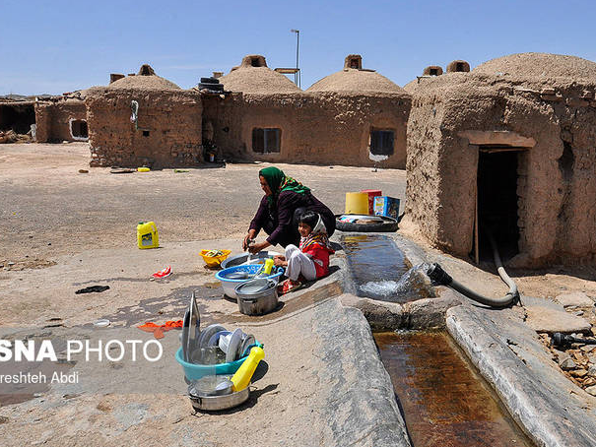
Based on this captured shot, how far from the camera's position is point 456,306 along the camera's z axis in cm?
496

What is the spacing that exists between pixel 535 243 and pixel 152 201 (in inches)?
334

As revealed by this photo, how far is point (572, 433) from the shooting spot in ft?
9.47

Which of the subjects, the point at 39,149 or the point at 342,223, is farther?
the point at 39,149

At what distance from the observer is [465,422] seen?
11.1ft

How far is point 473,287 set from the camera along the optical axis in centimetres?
634

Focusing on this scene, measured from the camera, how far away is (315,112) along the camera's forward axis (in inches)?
775

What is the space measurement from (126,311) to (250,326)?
1.36m

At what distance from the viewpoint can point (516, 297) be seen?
6070 millimetres

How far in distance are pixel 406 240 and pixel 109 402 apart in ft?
17.1

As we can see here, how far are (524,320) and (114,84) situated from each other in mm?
19251

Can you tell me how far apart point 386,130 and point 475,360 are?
55.3 ft

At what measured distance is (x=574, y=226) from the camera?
6914 mm

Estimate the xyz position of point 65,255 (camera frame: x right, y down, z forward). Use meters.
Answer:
(-3.32, 0.45, 7.56)

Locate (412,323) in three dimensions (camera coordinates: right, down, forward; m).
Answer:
(1.12, 0.98, 4.92)

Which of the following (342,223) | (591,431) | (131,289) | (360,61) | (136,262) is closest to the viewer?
(591,431)

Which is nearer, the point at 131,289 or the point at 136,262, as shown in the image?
the point at 131,289

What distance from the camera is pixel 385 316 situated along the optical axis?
4873 mm

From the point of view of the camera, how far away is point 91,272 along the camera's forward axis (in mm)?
6709

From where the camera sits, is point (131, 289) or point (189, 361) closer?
point (189, 361)

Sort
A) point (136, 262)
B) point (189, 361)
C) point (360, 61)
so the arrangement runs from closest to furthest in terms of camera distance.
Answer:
point (189, 361) < point (136, 262) < point (360, 61)

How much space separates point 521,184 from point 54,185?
11.9 metres

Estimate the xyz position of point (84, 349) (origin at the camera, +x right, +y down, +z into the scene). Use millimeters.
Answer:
(-1815, 1069, 4497)
